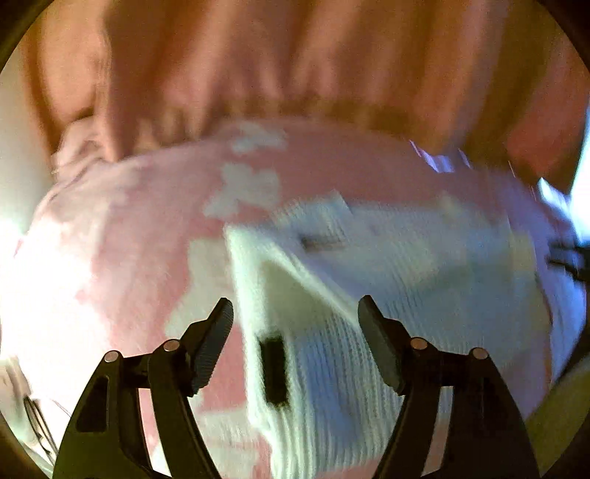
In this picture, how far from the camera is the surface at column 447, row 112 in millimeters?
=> 334
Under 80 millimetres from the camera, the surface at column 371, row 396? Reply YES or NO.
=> NO
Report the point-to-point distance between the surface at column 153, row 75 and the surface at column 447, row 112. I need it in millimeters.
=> 546
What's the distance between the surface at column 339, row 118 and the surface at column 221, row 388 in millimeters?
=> 485
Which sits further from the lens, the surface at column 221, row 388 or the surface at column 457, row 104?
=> surface at column 457, row 104
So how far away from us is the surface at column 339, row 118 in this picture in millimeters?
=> 417
